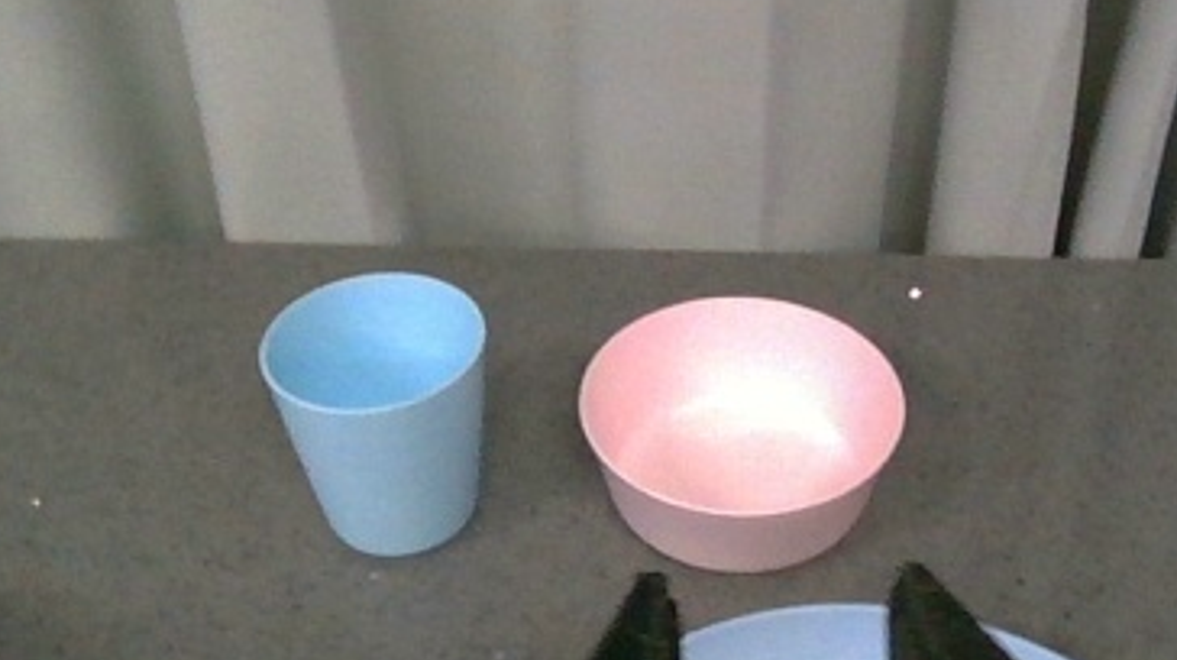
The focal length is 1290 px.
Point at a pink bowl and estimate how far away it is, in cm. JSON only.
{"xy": [742, 418], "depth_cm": 52.0}
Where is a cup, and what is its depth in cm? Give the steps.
Pixel: (373, 363)
Endpoints: (371, 273), (371, 554)
Size in pixels = 554 - 273 = 281 px
Physical size ~ 10.1 cm
Depth = focal length * physical size / size in pixels = 1290 * 10.1 / 281 = 46.4 cm
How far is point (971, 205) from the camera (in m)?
0.613
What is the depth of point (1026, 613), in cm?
44.8
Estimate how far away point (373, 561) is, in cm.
46.8
